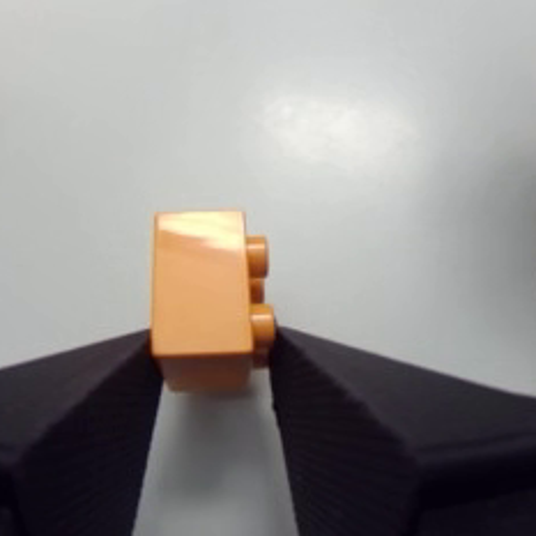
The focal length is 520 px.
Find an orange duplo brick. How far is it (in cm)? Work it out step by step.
Location: (208, 295)
Endpoints: (212, 212), (212, 392)
Span in the image = 392 − 212 = 180 px
Real span ≈ 3.7 cm
Distance = focal length × real span / span in the image = 520 × 3.7 / 180 = 10.7 cm
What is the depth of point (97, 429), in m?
0.063
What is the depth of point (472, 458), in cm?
3.7
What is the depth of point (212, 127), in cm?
16.9
